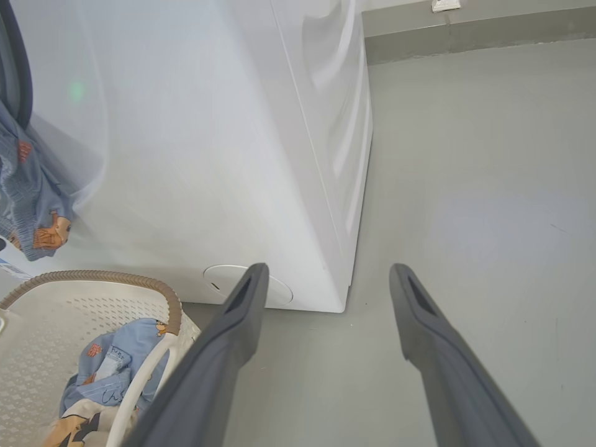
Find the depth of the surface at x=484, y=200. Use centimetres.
About 44 cm

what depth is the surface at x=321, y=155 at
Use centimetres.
About 27 cm

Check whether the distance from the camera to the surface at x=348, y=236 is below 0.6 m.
Yes

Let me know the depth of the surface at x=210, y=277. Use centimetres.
About 36 cm

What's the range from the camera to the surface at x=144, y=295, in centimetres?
About 36 cm

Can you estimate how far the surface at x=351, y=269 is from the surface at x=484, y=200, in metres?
About 0.23 m

